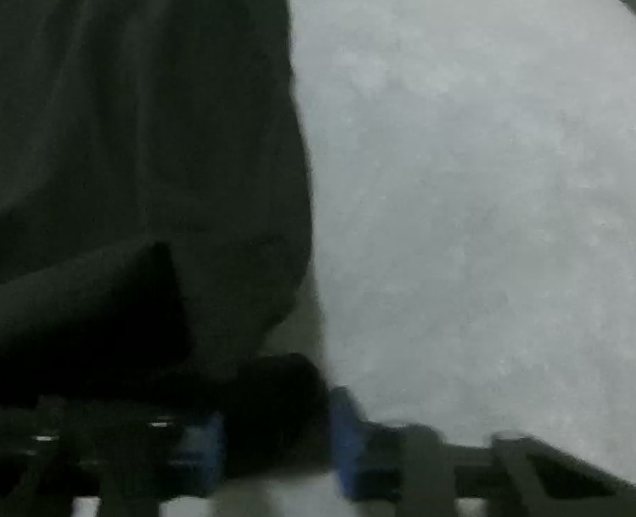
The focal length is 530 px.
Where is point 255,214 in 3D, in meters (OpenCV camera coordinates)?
(-0.023, -0.017, 0.197)

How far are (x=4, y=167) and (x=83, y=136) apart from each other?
0.046 metres

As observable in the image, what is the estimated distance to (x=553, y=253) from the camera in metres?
0.184

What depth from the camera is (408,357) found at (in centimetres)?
16.7

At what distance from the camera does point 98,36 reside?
286 millimetres

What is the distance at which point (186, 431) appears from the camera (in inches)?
3.71

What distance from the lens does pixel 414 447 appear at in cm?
8.7

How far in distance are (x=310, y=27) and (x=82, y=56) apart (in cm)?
13.6

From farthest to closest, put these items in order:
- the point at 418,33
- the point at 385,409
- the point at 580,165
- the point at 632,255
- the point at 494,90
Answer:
the point at 418,33
the point at 494,90
the point at 580,165
the point at 632,255
the point at 385,409

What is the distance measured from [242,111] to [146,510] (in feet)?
0.643

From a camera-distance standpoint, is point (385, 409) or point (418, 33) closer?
point (385, 409)

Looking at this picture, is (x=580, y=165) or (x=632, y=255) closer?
(x=632, y=255)

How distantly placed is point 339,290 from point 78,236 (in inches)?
4.27

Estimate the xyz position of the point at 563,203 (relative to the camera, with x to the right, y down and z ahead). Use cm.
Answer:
(10.0, -2.3, 19.7)

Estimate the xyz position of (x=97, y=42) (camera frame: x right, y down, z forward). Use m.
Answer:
(-0.133, -0.134, 0.281)

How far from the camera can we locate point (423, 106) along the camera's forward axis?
231 mm

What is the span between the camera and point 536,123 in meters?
0.222

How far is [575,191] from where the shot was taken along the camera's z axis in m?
0.199

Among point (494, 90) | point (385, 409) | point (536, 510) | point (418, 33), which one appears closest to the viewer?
point (536, 510)

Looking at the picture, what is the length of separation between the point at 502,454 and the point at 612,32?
11.62 inches

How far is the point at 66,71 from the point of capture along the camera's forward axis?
0.267m

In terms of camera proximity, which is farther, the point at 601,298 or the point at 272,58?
the point at 272,58

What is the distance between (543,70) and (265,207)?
165 mm
